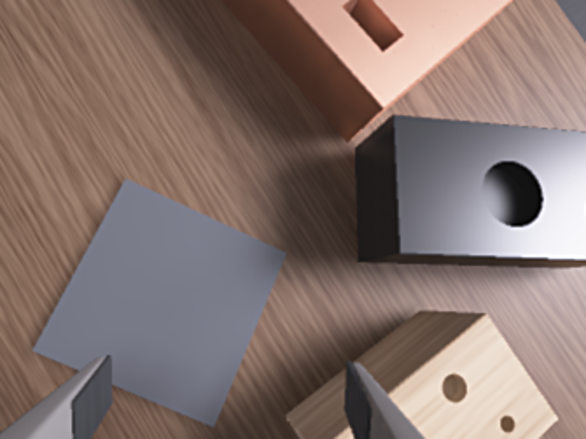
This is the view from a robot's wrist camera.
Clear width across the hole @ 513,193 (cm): 3.0
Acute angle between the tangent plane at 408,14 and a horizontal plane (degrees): 0
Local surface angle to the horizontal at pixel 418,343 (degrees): 90
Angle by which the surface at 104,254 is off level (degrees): 0
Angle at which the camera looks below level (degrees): 72
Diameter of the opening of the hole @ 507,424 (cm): 0.6
